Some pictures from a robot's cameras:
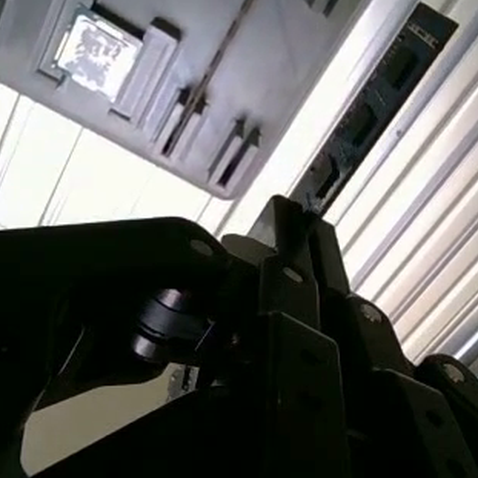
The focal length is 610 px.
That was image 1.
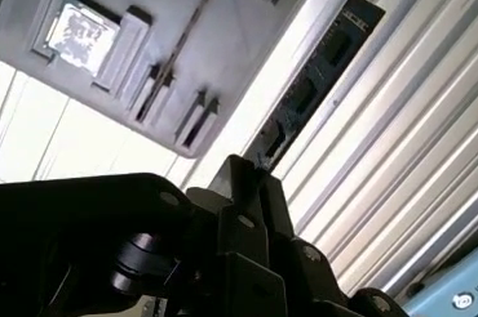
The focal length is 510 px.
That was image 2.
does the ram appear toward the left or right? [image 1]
Right

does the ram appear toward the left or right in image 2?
Right

